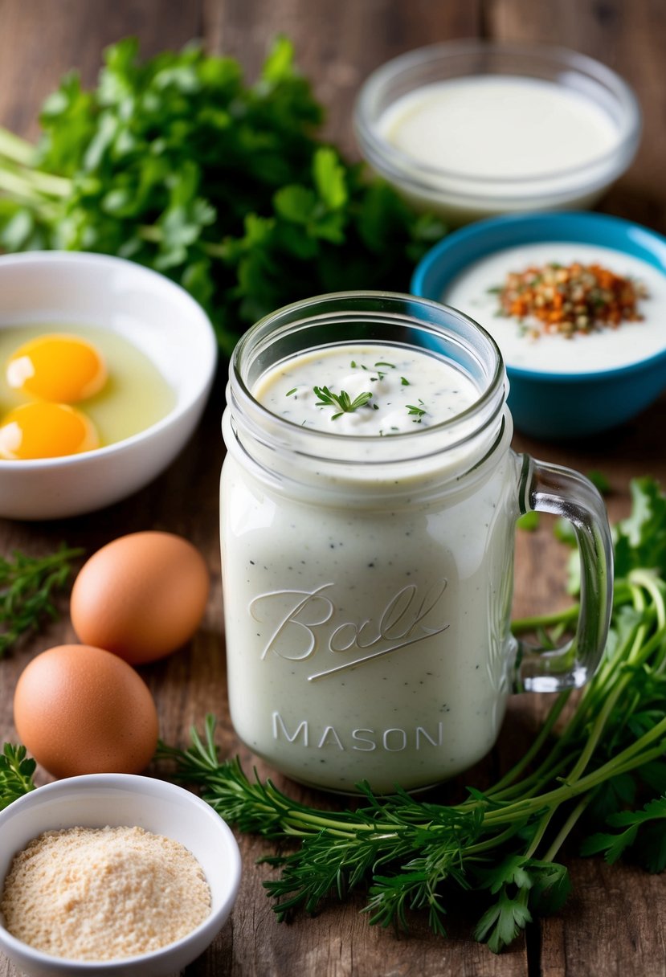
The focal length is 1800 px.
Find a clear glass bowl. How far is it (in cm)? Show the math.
Position in the image: (499, 186)
Endpoints: (354, 126), (639, 132)
Size in the image = sqrt((639 - 354)^2 + (132 - 126)^2) = 285 px
Physical size ≈ 12.7 cm
Depth = focal length * physical size / size in the image = 1800 * 12.7 / 285 = 80.2 cm
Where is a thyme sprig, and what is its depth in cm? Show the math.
Position in the image: (340, 401)
Endpoints: (316, 394), (368, 402)
Size in the image = sqrt((368 - 316)^2 + (402 - 394)^2) = 53 px
Physical size ≈ 1.5 cm
Depth = focal length * physical size / size in the image = 1800 * 1.5 / 53 = 50.9 cm
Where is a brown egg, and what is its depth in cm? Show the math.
Position in the image: (85, 713)
Endpoints: (18, 678), (154, 750)
Size in the image = sqrt((154 - 18)^2 + (750 - 678)^2) = 154 px
Physical size ≈ 4.5 cm
Depth = focal length * physical size / size in the image = 1800 * 4.5 / 154 = 52.6 cm
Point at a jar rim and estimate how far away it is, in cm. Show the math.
Position in the image: (379, 316)
Endpoints: (232, 353), (502, 362)
Size in the image = sqrt((502 - 232)^2 + (362 - 353)^2) = 270 px
Physical size ≈ 7.7 cm
Depth = focal length * physical size / size in the image = 1800 * 7.7 / 270 = 51.3 cm
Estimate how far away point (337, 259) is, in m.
0.73
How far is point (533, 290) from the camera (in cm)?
70.5
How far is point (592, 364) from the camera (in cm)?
67.9
